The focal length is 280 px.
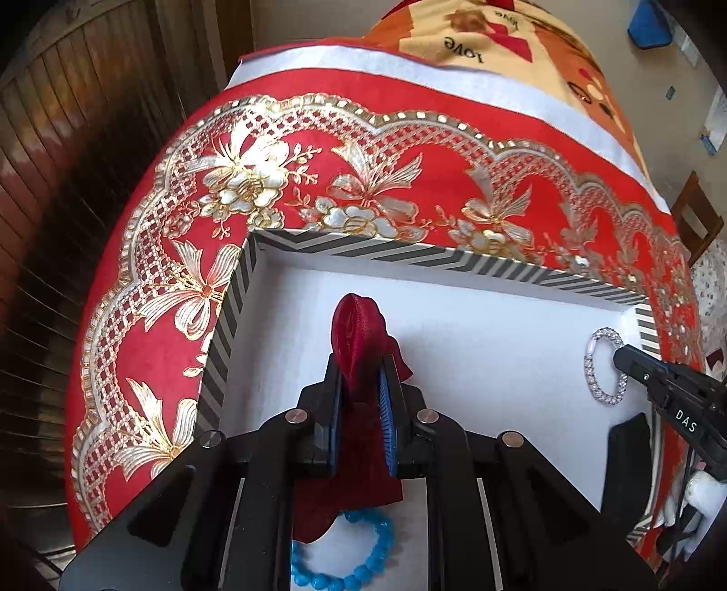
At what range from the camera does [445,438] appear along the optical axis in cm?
6.5

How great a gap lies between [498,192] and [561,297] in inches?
4.00

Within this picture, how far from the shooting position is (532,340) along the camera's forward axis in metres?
0.163

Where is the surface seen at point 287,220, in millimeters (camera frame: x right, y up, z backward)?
(-50, 54, -185)

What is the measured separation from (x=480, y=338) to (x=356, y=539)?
5.43 inches

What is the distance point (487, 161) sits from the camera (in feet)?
0.671

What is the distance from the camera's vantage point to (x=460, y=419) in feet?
0.459

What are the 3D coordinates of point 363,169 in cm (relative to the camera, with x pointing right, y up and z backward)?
(0.3, 9.9, -20.0)

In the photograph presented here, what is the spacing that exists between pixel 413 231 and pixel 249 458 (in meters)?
0.172

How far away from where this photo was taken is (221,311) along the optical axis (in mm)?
116

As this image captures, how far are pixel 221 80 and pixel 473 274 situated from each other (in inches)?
23.21

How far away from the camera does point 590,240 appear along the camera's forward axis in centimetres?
21.7

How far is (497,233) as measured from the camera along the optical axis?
202mm

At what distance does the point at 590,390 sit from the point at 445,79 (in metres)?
0.312

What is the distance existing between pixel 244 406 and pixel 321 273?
0.088m

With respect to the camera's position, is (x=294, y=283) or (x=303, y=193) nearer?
(x=294, y=283)

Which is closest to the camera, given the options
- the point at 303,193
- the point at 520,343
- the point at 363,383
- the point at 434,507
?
the point at 434,507

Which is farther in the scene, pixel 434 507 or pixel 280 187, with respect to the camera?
pixel 280 187

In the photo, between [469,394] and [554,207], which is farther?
[554,207]

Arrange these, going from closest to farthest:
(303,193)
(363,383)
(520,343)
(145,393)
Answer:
(363,383) < (145,393) < (520,343) < (303,193)

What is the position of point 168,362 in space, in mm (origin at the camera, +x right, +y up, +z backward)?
(-116, -39, -138)

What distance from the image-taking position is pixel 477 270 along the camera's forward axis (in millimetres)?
156

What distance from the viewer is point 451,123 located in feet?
0.681
